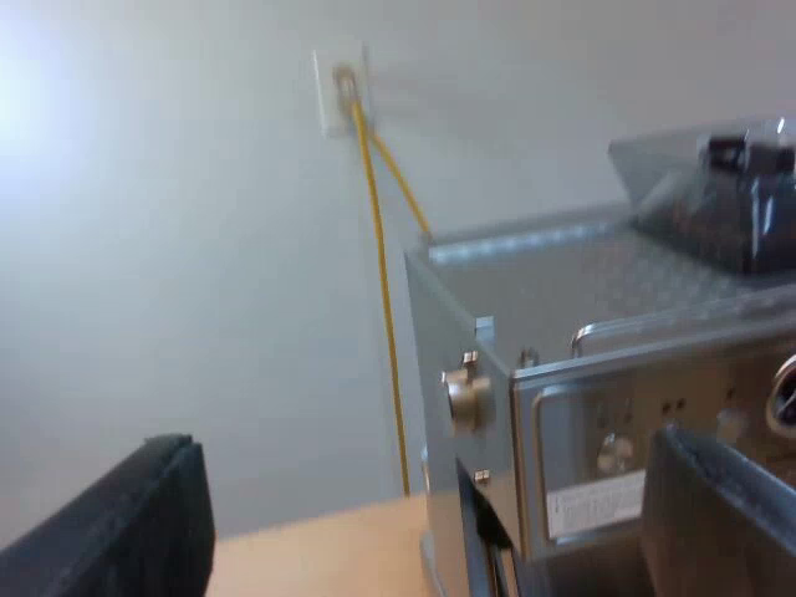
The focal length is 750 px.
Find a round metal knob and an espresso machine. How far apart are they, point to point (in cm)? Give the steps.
Round metal knob: at (615, 459), depth ≈ 35.9 cm
Espresso machine: at (576, 332), depth ≈ 36.8 cm
Difference across the image ≈ 6.2 cm
Depth difference = 36.8 - 35.9 = 0.9 cm
Straight-line distance = √(difference across the image² + depth difference²) = √(6.2² + 0.9²) = 6.3 cm
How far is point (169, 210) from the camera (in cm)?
113.1
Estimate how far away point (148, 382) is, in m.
1.19
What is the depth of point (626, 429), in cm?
35.3
